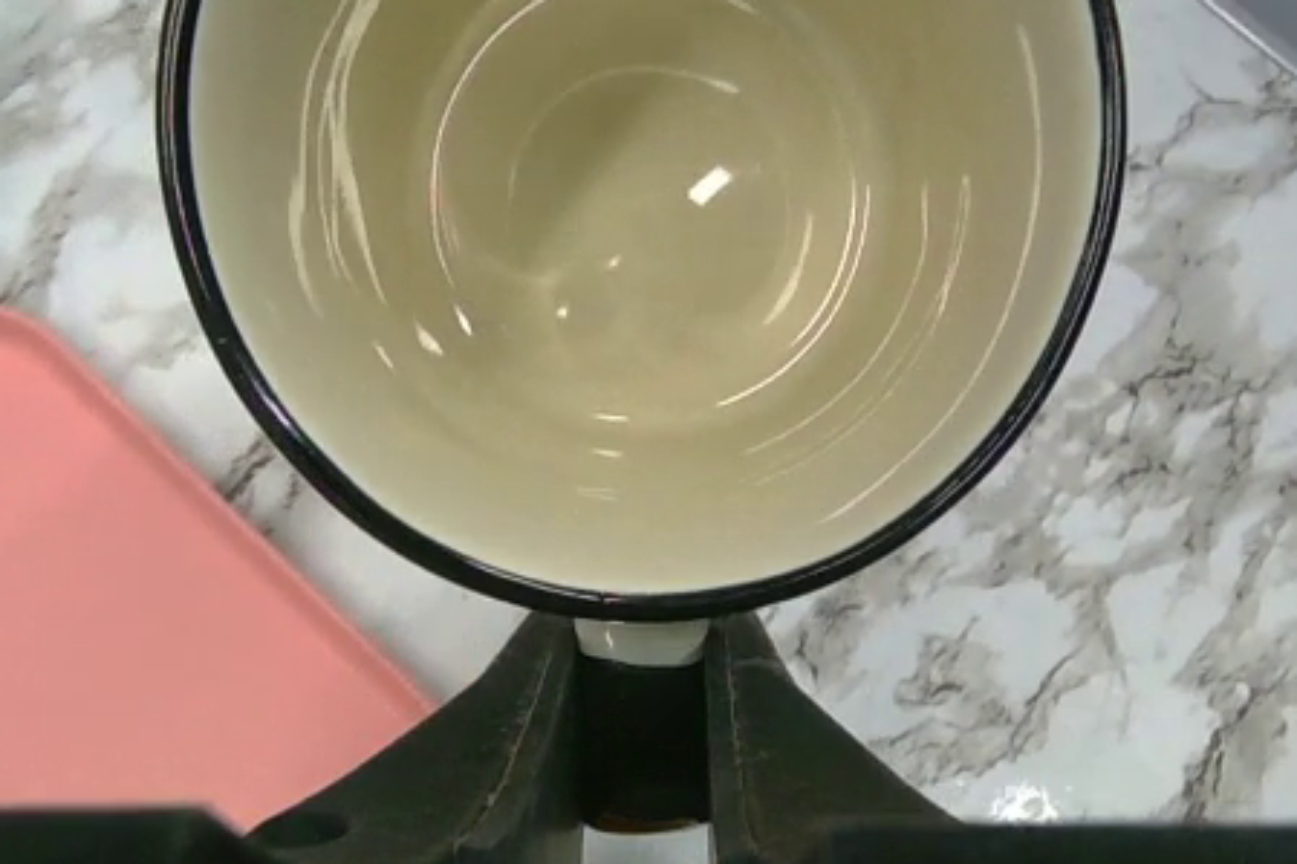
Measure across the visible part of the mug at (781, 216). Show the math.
Real size ≈ 9.4 cm
Opposite edges: (171, 216), (1113, 216)
Apparent size = 1113 − 171 = 942 px
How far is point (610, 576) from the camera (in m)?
0.117
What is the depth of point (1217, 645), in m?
0.351
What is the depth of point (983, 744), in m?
0.332
